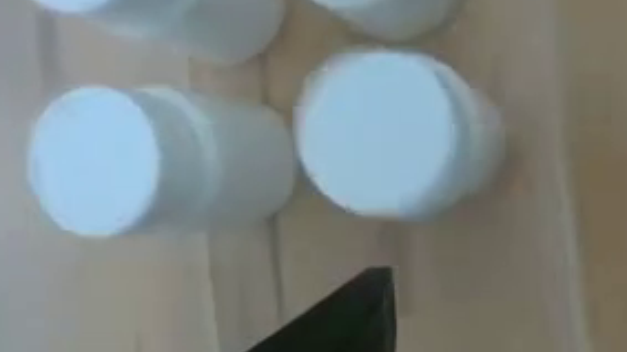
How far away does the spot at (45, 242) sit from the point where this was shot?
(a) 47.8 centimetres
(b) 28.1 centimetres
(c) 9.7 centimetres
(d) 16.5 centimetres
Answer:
b
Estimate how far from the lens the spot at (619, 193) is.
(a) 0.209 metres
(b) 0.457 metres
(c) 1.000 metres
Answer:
a
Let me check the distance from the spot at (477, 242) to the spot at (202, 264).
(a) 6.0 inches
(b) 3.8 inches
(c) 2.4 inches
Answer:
b
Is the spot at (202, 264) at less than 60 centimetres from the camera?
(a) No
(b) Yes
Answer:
b
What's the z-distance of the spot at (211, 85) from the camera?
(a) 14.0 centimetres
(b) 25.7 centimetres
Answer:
b
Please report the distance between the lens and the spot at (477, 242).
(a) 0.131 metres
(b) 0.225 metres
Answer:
b
